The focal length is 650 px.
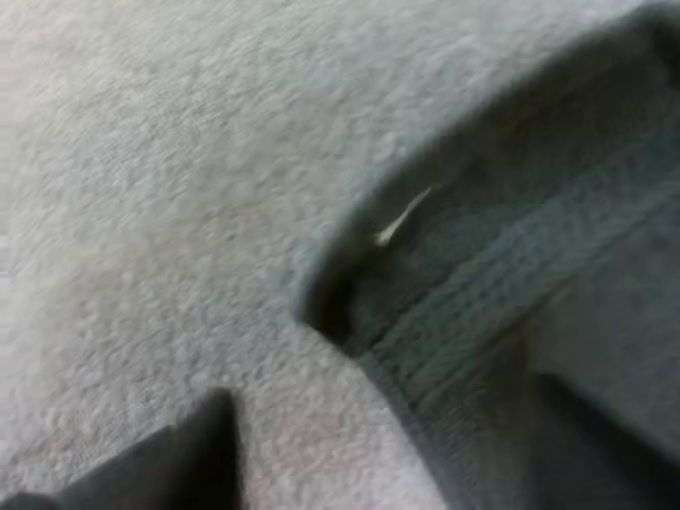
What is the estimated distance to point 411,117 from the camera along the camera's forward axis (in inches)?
7.94

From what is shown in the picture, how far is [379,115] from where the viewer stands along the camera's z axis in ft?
0.668

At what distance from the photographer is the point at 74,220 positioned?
22.5 cm

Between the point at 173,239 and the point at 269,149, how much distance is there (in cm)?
4.4

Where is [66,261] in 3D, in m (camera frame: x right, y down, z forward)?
(-0.100, -0.002, 0.226)

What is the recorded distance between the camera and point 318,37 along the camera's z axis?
0.681 ft

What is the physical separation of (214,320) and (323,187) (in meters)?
0.057

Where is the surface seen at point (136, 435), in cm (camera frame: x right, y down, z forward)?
(-7.4, 5.7, 21.9)

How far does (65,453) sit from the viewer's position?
224 millimetres

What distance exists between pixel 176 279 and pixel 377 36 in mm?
102

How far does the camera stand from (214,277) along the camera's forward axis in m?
0.214

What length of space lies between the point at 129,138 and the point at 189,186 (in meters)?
0.028

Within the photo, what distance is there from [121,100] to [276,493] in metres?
0.141

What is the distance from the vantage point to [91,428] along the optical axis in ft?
0.729

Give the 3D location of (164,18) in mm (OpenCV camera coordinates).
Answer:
(-64, -83, 218)

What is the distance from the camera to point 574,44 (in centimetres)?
18.3

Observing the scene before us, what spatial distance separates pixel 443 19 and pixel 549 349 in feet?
0.363

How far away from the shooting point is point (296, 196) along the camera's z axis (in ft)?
0.684
